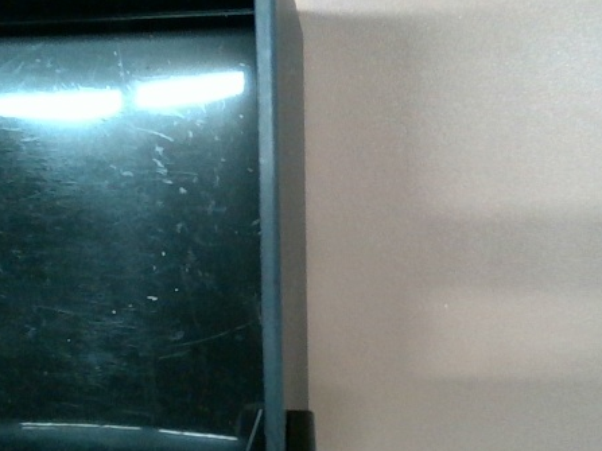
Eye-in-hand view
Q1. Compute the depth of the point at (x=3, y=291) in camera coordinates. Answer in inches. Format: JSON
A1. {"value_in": 8.7}

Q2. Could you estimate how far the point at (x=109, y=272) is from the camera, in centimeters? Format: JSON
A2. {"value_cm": 21.4}

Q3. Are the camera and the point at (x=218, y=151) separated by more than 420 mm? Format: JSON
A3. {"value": false}

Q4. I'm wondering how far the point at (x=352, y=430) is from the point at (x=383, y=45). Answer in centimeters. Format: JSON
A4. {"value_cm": 15.9}

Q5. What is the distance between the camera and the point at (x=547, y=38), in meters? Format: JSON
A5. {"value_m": 0.189}

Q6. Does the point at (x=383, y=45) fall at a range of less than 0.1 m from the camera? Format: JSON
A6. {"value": false}

